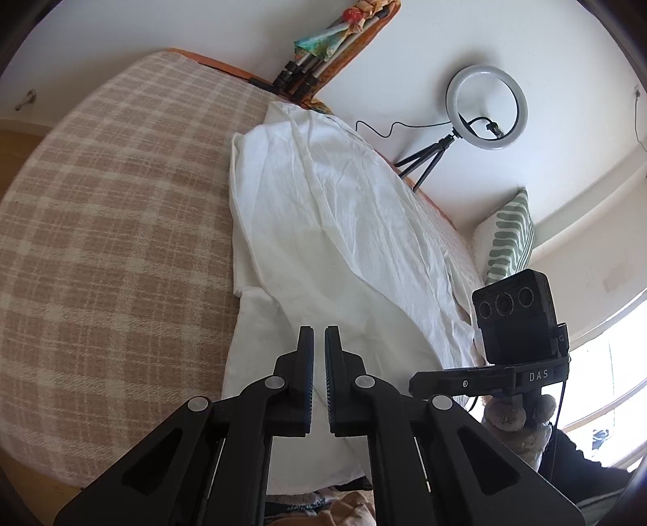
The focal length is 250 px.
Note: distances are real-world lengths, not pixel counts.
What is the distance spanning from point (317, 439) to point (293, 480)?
0.036 m

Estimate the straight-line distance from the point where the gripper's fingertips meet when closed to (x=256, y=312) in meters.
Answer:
0.052

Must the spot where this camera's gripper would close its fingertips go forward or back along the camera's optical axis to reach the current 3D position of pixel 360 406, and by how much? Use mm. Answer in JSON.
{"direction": "back", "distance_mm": 60}

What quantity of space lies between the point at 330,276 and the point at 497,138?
656 mm

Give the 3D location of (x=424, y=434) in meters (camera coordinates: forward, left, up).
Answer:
(0.061, -0.034, -0.053)

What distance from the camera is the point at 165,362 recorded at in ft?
0.381

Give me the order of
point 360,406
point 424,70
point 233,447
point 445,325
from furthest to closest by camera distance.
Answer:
point 424,70 → point 445,325 → point 360,406 → point 233,447

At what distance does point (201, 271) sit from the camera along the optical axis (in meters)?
0.158

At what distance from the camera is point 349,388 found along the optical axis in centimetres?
7.8

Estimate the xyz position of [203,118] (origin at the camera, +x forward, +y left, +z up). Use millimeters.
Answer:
(231, 136, 177)

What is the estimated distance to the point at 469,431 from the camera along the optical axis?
0.164ft

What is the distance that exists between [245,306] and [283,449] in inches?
3.96

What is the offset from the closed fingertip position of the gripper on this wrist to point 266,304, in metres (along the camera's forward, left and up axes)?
(0.037, 0.036, 0.010)

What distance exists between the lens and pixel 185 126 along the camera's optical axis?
207 millimetres

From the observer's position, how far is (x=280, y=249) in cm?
20.7

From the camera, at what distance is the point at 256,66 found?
0.378m

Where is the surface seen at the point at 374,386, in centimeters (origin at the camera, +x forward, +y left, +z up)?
(7.5, -1.9, -4.0)

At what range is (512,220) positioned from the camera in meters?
0.802

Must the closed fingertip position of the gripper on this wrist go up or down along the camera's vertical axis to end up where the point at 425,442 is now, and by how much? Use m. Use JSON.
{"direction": "down", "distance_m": 0.021}

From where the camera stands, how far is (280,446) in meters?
0.130

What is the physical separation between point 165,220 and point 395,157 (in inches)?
26.19

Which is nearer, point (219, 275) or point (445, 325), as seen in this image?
point (219, 275)

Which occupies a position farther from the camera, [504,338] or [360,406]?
[504,338]

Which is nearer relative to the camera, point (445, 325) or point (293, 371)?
point (293, 371)

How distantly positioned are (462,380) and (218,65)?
0.568 metres

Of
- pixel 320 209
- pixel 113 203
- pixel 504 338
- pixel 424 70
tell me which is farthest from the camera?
pixel 424 70

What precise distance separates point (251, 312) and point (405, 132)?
0.638 metres
